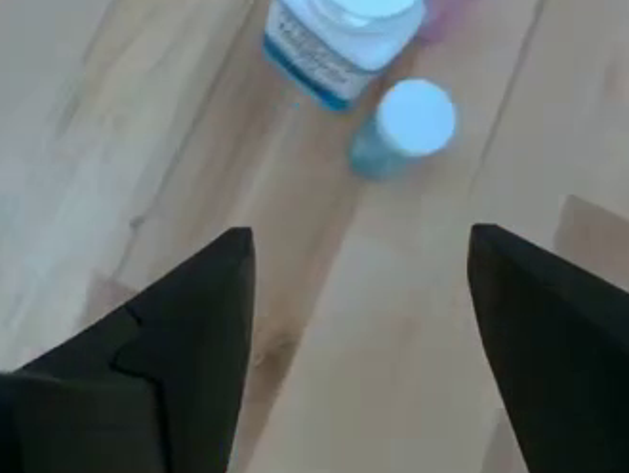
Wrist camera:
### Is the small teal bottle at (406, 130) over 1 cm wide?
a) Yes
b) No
a

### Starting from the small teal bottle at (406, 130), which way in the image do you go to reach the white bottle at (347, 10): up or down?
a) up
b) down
a

